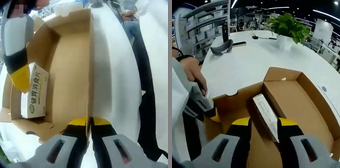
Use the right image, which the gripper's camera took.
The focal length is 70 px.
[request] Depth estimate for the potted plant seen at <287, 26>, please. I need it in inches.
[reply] 14 inches.
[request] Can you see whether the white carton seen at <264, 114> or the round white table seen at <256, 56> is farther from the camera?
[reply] The round white table.
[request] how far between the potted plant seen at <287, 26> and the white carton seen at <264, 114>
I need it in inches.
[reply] 21 inches.
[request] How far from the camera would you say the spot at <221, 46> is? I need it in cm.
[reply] 47 centimetres.
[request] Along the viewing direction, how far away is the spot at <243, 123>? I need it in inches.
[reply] 3 inches.
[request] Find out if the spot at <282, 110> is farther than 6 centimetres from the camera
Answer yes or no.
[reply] Yes.
